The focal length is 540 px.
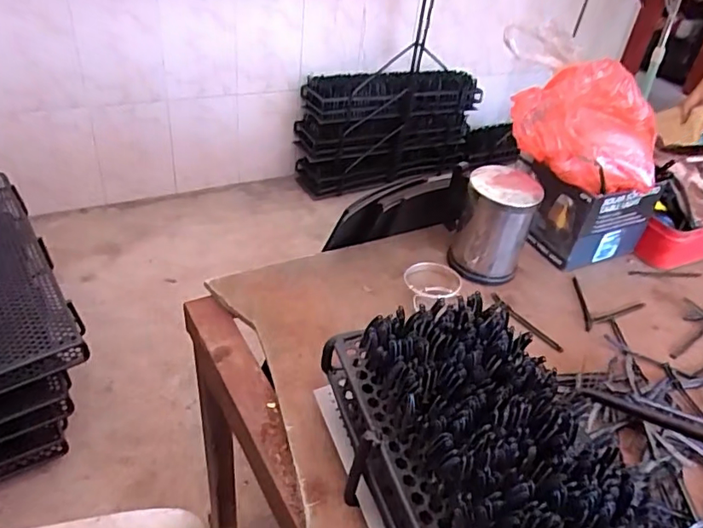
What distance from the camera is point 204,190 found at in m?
1.636

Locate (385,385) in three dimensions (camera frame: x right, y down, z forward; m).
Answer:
(0.024, 0.084, 0.380)

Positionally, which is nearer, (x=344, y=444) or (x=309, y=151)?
(x=344, y=444)

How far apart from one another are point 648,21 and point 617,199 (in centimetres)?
200.9

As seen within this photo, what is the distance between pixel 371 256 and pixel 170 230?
3.216ft

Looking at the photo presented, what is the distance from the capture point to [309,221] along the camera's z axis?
5.586 feet

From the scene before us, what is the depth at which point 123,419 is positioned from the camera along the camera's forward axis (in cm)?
105.4

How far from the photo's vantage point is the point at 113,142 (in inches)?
57.24

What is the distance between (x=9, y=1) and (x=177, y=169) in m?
0.578

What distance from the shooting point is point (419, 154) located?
182.0cm

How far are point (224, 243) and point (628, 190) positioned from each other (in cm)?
108.7

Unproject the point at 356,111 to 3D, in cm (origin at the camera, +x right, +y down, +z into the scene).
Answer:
(1.6, -45.5, 161.5)

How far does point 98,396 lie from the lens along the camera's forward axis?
1082 mm

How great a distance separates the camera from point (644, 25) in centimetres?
217.4

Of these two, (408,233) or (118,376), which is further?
(118,376)

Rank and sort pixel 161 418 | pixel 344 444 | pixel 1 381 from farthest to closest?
1. pixel 161 418
2. pixel 1 381
3. pixel 344 444

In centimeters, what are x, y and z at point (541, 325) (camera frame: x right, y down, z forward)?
(20.6, 6.7, 58.8)

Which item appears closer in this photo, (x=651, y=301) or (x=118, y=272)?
(x=651, y=301)

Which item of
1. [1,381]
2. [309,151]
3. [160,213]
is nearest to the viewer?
[1,381]

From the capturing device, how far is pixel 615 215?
64.5 cm

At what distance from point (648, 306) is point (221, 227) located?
3.768ft

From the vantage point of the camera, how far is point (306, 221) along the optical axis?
169.7cm

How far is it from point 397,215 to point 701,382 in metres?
0.366
